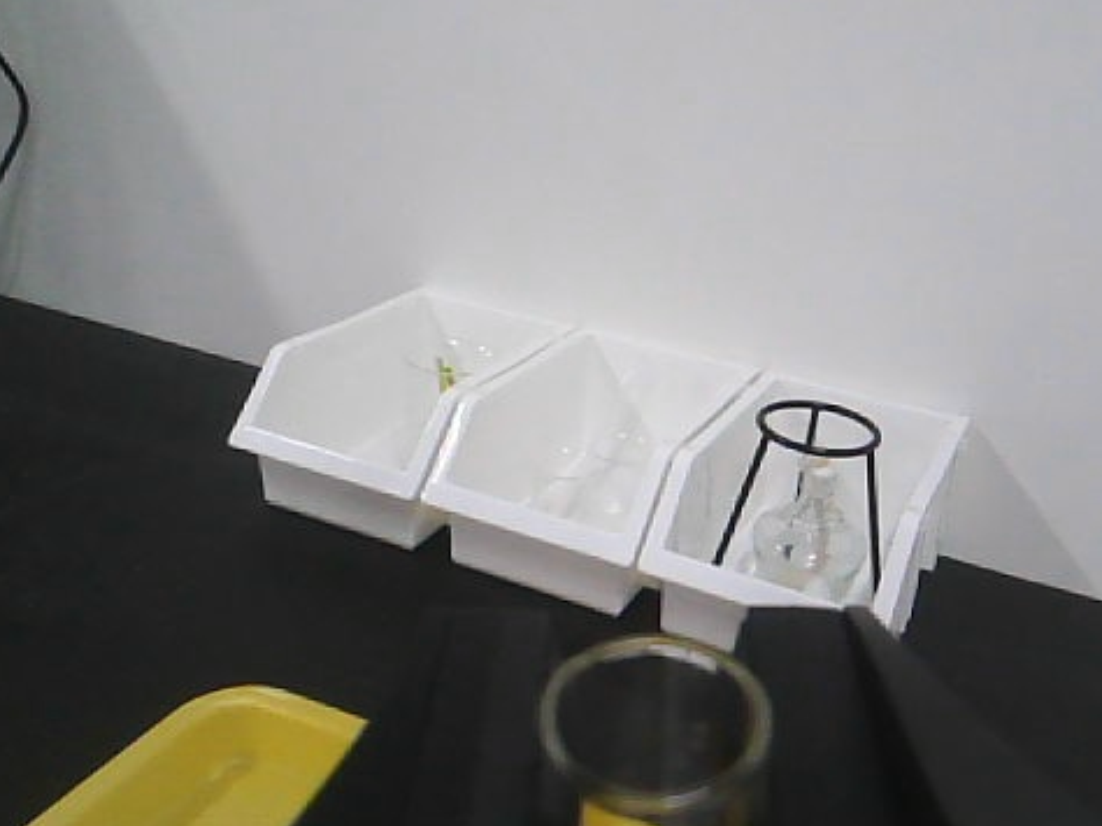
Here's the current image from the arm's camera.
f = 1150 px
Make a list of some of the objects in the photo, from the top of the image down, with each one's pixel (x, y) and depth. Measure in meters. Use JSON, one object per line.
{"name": "white plastic bin", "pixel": [345, 422], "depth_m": 0.914}
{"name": "white plastic bin", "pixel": [549, 475], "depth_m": 0.896}
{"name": "clear glass flask", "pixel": [805, 543], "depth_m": 0.771}
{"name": "white plastic bin", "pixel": [703, 601], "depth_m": 0.714}

